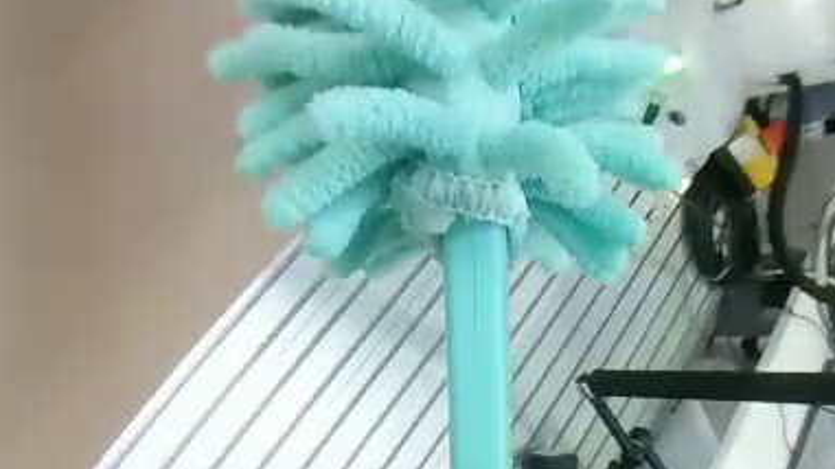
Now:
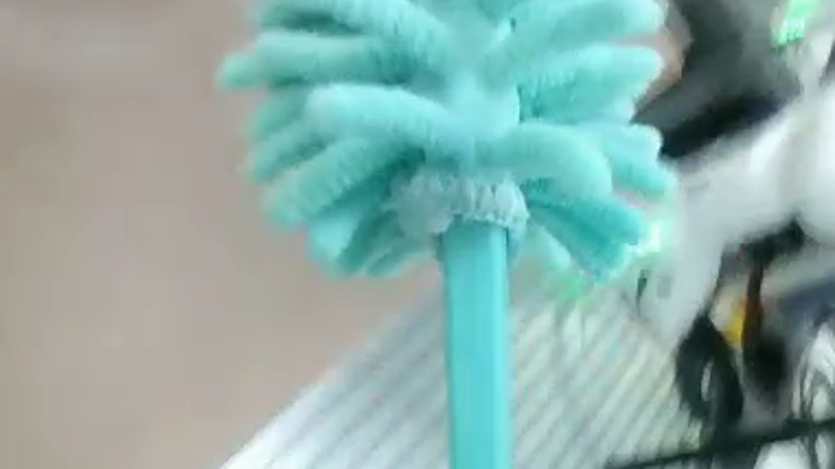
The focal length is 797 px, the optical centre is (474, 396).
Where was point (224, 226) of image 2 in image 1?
[32, 153]
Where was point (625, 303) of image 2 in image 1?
hidden
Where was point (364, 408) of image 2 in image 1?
[282, 317]
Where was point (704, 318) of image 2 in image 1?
[722, 155]
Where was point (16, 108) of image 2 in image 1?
out of view
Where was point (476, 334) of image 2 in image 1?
moved
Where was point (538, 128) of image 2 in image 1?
moved
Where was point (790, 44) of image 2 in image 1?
out of view
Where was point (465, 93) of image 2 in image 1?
moved
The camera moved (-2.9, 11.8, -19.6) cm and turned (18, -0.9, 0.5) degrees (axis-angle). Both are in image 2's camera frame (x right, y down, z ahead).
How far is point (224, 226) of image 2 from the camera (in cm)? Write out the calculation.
Match in image 1: (32, 153)
Lens distortion: too large to triangulate
Depth ≈ 55.9 cm
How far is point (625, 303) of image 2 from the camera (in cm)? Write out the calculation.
Match in image 1: hidden, so can't triangulate
Depth ≈ 109.7 cm
